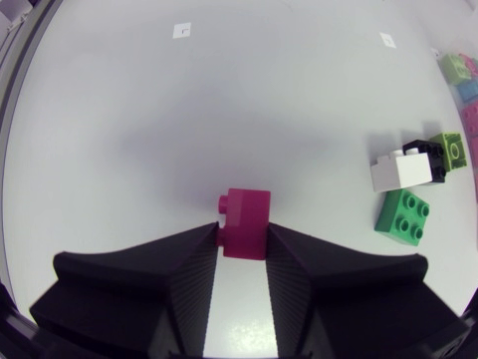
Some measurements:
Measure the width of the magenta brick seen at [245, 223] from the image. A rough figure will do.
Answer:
approx. 21 mm
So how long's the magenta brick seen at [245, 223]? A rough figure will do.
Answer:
approx. 32 mm
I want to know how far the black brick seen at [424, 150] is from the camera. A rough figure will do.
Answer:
approx. 126 mm
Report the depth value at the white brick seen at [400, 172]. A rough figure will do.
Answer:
approx. 112 mm
